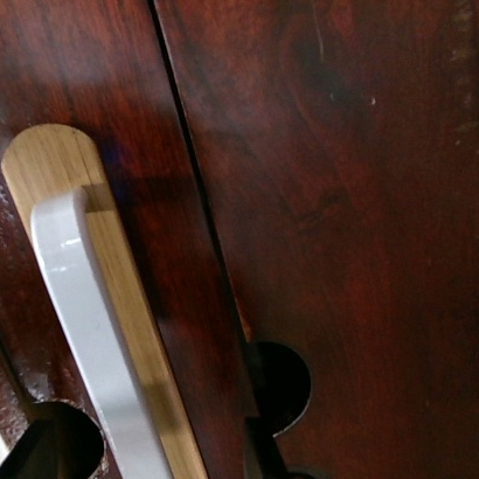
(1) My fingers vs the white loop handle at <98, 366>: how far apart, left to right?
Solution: 10 mm left.
